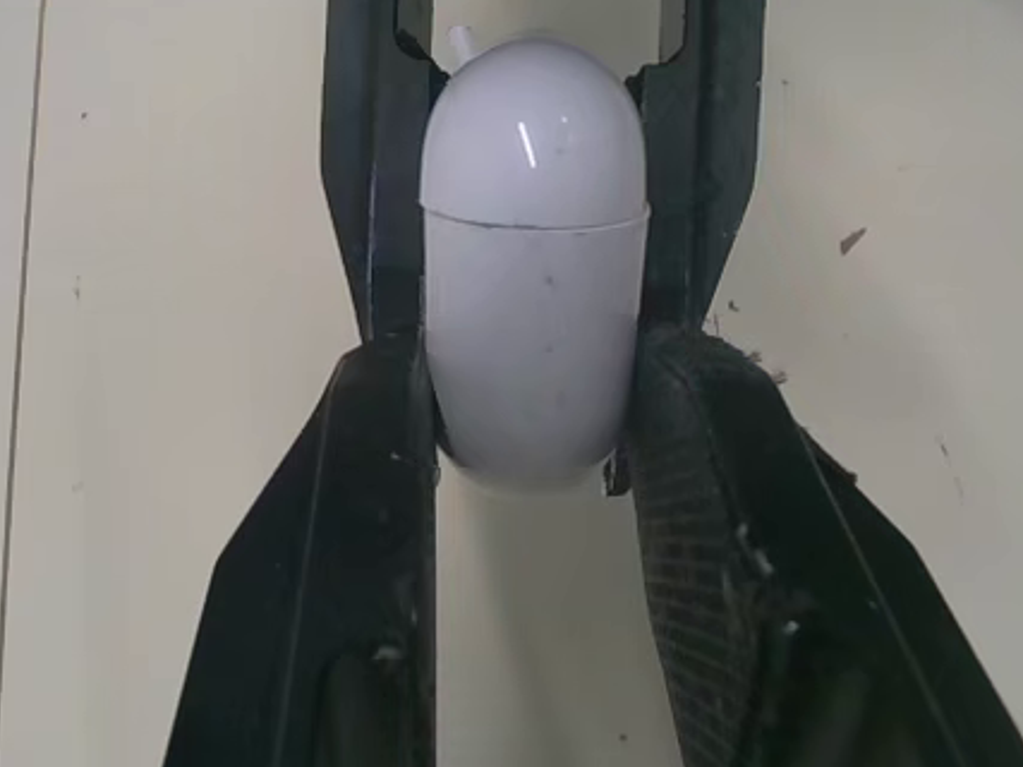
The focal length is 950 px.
### The case: how wide? Measure in meters. Reply in plain English.
My estimate is 0.02 m.

### Whats the length of the case
Measure in meters. Reply in plain English.
Roughly 0.04 m.

